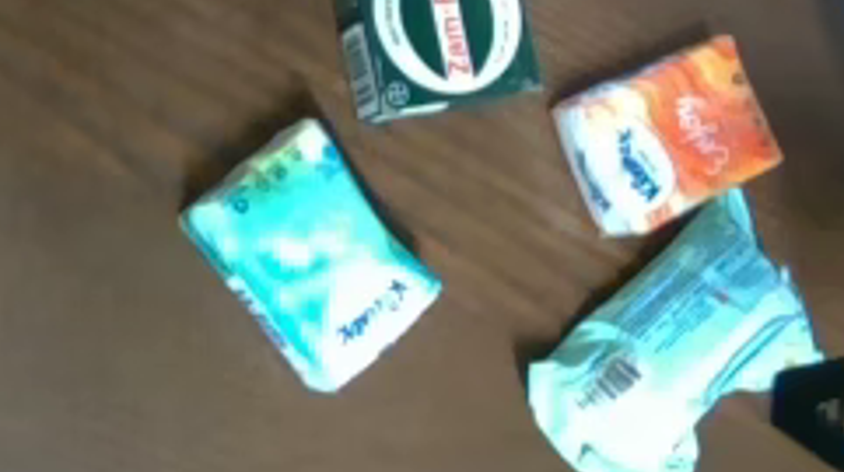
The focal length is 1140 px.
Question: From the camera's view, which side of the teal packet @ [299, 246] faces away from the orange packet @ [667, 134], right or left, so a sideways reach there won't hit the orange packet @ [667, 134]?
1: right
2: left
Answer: 2: left

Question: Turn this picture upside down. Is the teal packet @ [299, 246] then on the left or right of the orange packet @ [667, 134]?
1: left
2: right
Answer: 2: right

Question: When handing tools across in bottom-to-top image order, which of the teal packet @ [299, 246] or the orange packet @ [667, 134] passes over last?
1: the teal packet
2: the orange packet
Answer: 2: the orange packet

